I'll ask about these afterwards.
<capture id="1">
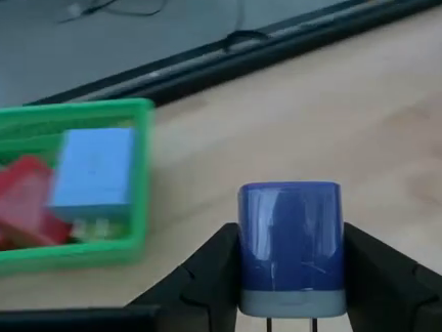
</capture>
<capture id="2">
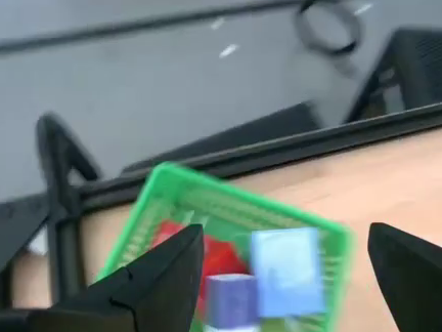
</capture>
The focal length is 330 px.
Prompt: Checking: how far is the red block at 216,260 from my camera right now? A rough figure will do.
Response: 9 in or so.

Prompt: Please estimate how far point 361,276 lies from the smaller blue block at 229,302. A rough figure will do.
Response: It's about 5 in.

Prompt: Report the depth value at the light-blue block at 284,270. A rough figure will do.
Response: Its depth is about 8 in.

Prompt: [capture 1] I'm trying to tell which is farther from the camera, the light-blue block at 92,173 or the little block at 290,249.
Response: The light-blue block lies farther out.

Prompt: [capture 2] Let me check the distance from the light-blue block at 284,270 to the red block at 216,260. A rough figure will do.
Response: About 2 in apart.

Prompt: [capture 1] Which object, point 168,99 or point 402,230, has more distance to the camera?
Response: Point 168,99 sits farther back.

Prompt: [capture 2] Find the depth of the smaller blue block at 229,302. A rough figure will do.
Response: About 8 in.

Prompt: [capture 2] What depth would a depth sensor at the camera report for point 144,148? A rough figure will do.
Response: Looks like 47 in.

